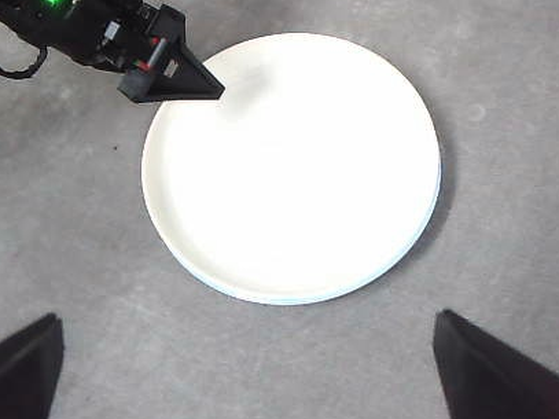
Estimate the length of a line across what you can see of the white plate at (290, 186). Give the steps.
Physical size: about 20.5 cm
Edge pixels: (189, 270), (395, 70)
Size in the image = sqrt((395 - 189)^2 + (270 - 70)^2) = 287 px
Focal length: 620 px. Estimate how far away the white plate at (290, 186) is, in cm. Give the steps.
Depth = focal length * physical size / size in the image = 620 * 20.5 / 287 = 44.3 cm
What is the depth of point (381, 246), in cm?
39.9
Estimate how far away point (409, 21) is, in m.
0.501
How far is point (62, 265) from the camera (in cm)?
44.5
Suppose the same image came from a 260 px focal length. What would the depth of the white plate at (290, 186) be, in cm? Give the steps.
Depth = focal length * physical size / size in the image = 260 * 20.5 / 287 = 18.6 cm
